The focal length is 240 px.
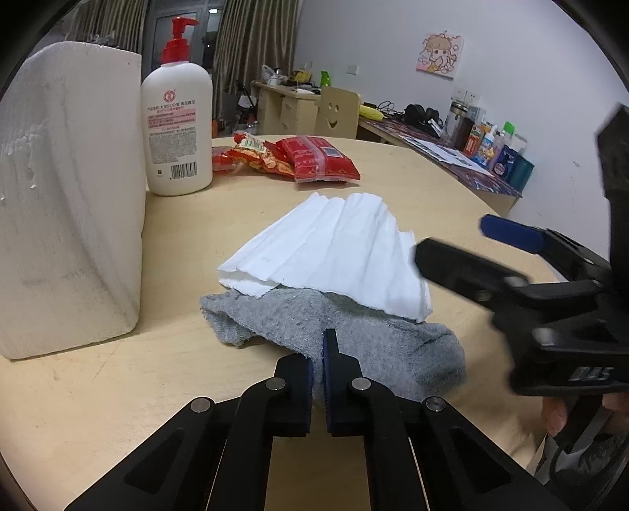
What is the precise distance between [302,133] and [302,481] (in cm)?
169.8

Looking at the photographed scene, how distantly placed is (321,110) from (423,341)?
3.803 feet

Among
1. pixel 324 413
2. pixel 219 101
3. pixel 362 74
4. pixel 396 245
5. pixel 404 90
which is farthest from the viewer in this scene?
pixel 219 101

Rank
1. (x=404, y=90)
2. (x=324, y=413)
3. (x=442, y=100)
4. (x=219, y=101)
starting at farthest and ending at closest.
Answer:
(x=219, y=101), (x=404, y=90), (x=442, y=100), (x=324, y=413)

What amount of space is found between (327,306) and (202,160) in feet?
0.658

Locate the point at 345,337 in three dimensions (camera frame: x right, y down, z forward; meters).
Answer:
(0.016, 0.035, 0.130)

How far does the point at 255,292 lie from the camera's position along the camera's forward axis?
0.444ft

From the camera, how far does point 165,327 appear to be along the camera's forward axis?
0.414 ft

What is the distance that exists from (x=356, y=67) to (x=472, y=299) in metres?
2.166

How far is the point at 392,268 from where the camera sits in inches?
6.30

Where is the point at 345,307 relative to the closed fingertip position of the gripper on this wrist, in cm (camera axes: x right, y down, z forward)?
(1.7, -1.5, 0.6)

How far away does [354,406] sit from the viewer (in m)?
0.070

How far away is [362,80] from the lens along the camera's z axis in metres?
1.413

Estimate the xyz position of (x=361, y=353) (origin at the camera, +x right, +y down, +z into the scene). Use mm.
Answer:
(24, 43, 126)

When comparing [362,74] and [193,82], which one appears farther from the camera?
[362,74]

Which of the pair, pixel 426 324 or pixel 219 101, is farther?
pixel 219 101

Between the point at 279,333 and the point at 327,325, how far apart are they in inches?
1.10

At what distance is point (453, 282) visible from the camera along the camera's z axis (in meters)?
0.083

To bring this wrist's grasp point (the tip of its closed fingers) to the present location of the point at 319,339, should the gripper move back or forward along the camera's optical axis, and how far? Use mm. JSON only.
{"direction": "back", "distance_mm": 22}

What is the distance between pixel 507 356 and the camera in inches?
5.94

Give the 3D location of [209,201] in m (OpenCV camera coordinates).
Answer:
(-0.109, -0.074, 0.223)

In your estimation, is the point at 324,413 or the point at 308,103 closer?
the point at 324,413

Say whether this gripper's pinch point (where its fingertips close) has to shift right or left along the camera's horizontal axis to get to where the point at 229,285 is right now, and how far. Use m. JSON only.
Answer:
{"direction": "left", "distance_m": 0.055}

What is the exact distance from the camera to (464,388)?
0.129 m

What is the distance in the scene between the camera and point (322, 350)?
0.105m

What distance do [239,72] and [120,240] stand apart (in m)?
3.522

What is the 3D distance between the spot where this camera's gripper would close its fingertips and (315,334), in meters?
0.021
